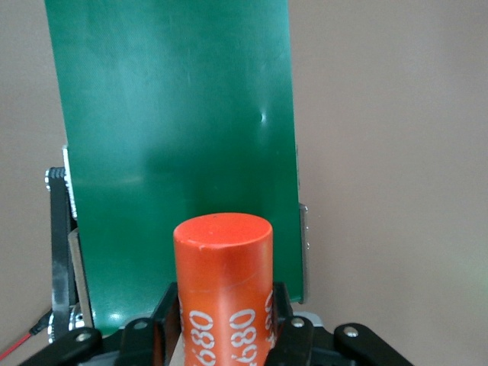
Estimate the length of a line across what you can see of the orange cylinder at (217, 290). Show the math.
Real size: about 4.3 cm
Edge pixels: (178, 292), (272, 288)
Size in pixels = sqrt((272 - 178)^2 + (292 - 288)^2) = 94 px
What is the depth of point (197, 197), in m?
0.201
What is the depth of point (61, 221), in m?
0.207
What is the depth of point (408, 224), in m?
0.318
